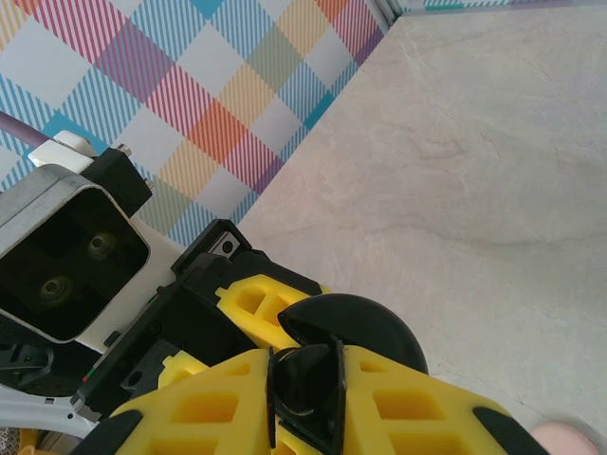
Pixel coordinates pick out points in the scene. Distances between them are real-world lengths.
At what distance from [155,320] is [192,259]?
0.112 feet

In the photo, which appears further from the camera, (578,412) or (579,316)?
(579,316)

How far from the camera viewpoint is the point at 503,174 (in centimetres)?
42.7

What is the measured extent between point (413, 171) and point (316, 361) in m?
0.47

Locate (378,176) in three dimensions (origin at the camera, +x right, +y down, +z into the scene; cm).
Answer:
(11.8, -7.7, 54.8)

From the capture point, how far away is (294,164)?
70.1 centimetres

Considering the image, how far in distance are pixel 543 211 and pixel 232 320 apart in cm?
37.2

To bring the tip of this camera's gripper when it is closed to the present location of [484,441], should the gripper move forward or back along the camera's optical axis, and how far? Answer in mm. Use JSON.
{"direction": "back", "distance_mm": 40}

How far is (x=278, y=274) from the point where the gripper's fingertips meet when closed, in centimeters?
5.2

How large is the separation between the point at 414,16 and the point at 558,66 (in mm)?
332

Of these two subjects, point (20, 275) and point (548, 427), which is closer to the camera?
point (20, 275)

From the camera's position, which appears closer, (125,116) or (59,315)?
(59,315)

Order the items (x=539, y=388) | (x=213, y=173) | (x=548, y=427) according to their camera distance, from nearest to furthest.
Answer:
(x=548, y=427) → (x=539, y=388) → (x=213, y=173)

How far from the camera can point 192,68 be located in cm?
62.7

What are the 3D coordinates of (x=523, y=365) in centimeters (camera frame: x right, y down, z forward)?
(19.9, 12.2, 32.8)

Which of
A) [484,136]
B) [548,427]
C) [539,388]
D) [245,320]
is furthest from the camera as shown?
[484,136]

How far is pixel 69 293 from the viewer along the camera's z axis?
11.4 centimetres

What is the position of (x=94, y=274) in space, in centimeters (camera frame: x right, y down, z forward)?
(-6.6, 1.5, 12.0)

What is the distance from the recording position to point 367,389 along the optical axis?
0.07 meters

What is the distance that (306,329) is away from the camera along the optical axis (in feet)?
0.36

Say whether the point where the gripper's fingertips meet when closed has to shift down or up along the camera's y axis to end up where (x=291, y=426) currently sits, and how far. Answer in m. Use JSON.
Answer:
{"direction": "down", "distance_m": 0.020}

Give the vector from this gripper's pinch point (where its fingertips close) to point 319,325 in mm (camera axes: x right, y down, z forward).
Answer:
(4, -8, 12)

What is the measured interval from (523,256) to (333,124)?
1.358ft

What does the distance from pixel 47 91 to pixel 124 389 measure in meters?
0.57

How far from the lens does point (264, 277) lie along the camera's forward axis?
141 millimetres

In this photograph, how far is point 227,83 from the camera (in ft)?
2.19

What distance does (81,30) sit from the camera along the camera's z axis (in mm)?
529
